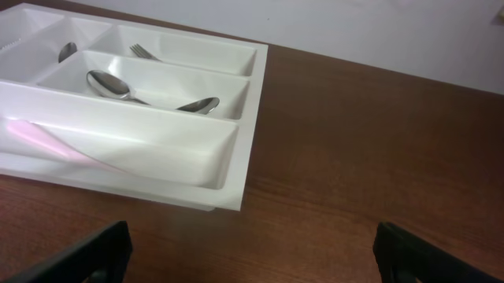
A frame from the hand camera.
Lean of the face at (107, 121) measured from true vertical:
10°
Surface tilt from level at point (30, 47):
71°
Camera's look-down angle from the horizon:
43°
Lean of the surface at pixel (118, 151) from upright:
89°
